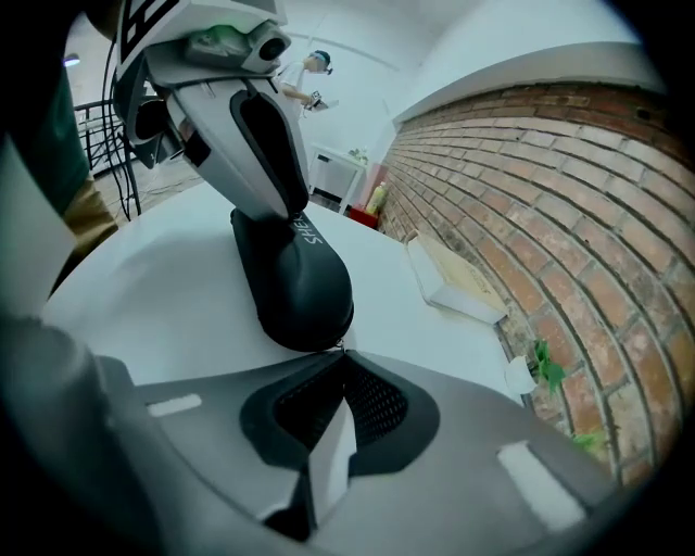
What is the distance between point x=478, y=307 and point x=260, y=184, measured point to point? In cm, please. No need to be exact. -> roughly 33 centimetres
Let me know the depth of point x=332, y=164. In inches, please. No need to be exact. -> It's roughly 83 inches from the lens.
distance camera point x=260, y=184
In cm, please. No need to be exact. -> It's about 8 centimetres away.
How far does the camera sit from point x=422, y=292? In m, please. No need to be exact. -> I'd say 0.23 metres.
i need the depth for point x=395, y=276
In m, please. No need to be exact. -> 0.24 metres from the camera.
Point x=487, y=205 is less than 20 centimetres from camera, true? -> No
